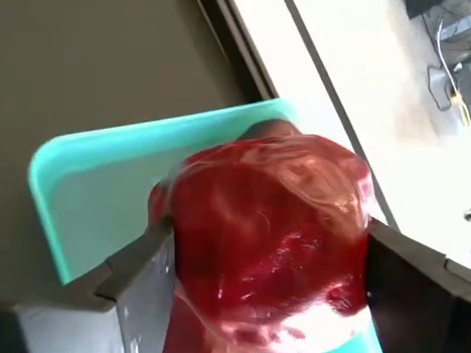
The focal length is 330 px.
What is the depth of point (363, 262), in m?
0.089
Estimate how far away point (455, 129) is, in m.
2.364
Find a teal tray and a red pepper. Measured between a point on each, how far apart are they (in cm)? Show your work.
Teal tray: at (98, 169), depth ≈ 21.8 cm
Red pepper: at (266, 197), depth ≈ 8.9 cm
Difference in the image plane ≈ 9.6 cm
Depth difference = 21.8 − 8.9 = 12.9 cm
Total distance = √(difference in the image plane² + depth difference²) = √(9.6² + 12.9²) = 16.1 cm
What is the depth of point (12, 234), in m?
0.192
